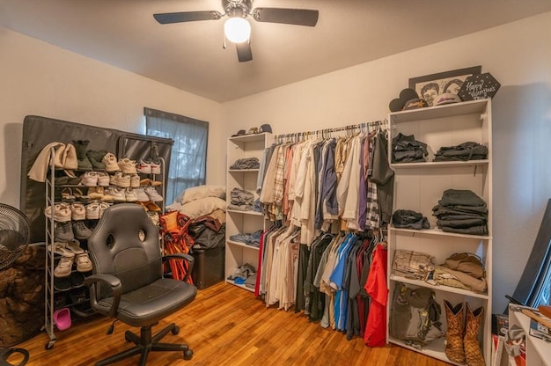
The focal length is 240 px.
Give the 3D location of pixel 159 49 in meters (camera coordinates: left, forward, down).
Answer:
(1.10, 2.25, -1.26)

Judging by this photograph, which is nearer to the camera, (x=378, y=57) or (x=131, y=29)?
(x=131, y=29)

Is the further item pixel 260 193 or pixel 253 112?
pixel 253 112

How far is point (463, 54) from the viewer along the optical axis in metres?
2.00

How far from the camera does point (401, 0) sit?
63.5 inches

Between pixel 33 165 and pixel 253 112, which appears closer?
pixel 33 165

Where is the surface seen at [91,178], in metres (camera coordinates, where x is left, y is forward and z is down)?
(1.57, 2.01, -0.04)

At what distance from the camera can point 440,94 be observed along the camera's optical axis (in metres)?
1.92

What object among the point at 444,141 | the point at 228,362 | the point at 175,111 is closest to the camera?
the point at 228,362

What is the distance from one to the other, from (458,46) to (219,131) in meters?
3.00

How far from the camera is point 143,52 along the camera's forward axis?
7.55 feet

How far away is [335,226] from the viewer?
2439 millimetres

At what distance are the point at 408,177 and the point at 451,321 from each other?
1.15 meters

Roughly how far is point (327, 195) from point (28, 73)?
2846 mm

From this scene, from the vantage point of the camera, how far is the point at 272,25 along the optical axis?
185 cm

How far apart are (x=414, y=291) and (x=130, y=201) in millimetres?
2642

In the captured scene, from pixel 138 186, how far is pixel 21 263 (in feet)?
3.32

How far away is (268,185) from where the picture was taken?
2.51 metres

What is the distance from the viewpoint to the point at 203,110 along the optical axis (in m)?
3.53

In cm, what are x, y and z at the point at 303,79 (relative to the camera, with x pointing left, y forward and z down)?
(-33, 286, -123)

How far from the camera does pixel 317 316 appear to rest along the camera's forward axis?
2225 mm

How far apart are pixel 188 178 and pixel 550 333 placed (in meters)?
3.42

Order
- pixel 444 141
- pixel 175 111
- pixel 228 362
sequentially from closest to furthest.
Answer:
pixel 228 362 → pixel 444 141 → pixel 175 111
